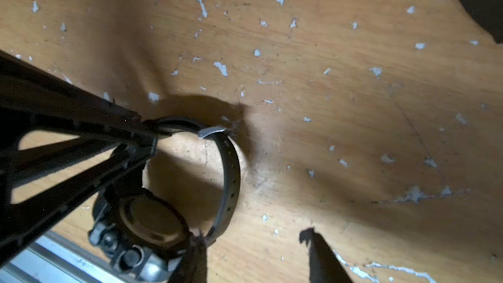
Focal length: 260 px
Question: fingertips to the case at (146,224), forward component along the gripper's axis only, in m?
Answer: 0.030 m

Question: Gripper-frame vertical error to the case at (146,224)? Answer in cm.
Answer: Down: 2.5 cm

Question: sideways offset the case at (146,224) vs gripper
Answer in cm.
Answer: Left: 5.6 cm

